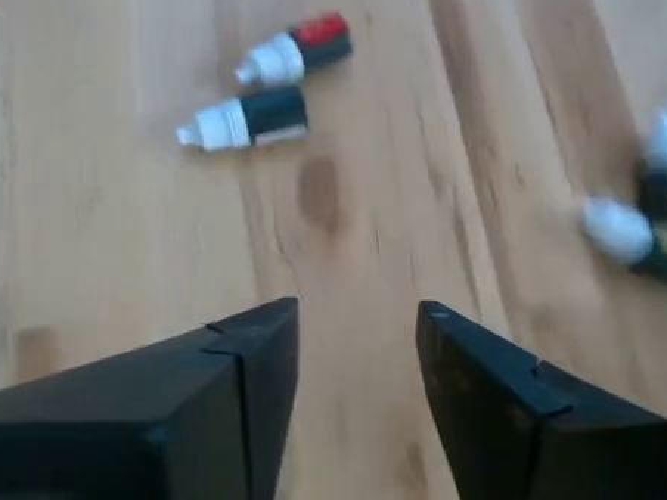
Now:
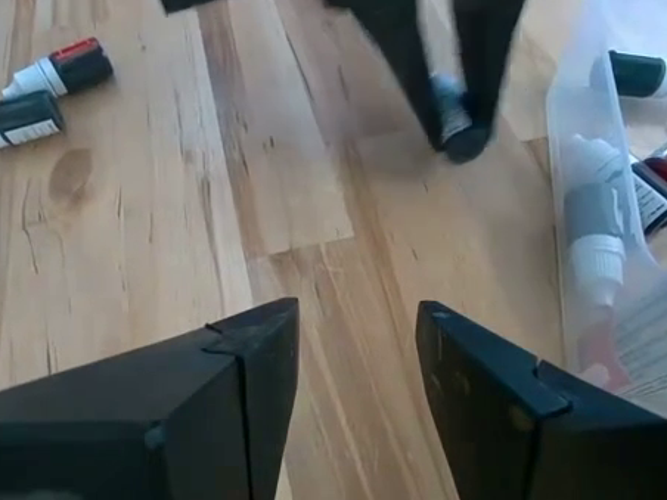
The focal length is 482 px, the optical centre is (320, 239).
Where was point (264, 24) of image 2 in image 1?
[497, 2]
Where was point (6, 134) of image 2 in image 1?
[255, 137]
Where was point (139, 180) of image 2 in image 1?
[392, 209]
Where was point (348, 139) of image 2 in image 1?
[592, 184]
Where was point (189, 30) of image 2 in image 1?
[417, 1]
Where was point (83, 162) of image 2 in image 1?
[330, 178]
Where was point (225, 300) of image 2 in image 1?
hidden
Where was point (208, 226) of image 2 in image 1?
[468, 276]
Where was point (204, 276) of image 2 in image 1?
hidden
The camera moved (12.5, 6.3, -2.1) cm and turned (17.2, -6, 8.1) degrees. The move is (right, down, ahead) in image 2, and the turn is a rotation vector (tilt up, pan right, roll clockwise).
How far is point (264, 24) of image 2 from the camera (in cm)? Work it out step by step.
In image 1: (497, 2)
Lens distortion: small
Corrected for the turn = (497, 2) rotated by (-17.2, 6, -8.1) degrees = (512, 133)
Shift in x = 512 - 264 = 248 px
Pixels from centre = 512 - 320 = 192 px
Depth = (focal length · move right - pixels from centre · move ahead) / shift = (482 · 12.5 - 192 · (-2.1)) / 248 = (6025 - (-403.2)) / 248 = 6428.2 / 248 = 25.9 cm
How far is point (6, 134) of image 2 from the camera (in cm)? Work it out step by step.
In image 1: (255, 137)
Lens distortion: small
Corrected for the turn = (255, 137) rotated by (-17.2, 6, -8.1) degrees = (303, 290)
Shift in x = 303 - 6 = 297 px
Pixels from centre = 303 - 320 = -17 px
Depth = (focal length · move right - pixels from centre · move ahead) / shift = (482 · 12.5 - (-17) · (-2.1)) / 297 = (6025 - 35.7) / 297 = 5989.3 / 297 = 20.2 cm
